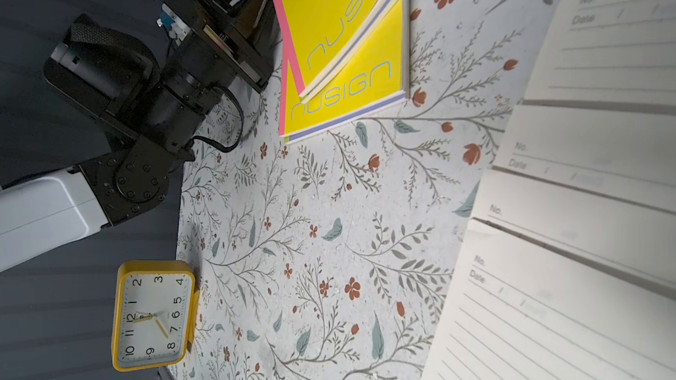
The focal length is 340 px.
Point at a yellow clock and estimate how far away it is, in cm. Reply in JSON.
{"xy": [153, 315], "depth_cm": 49.5}
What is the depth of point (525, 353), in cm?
17.4
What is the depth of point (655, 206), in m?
0.139
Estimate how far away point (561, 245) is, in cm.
16.3
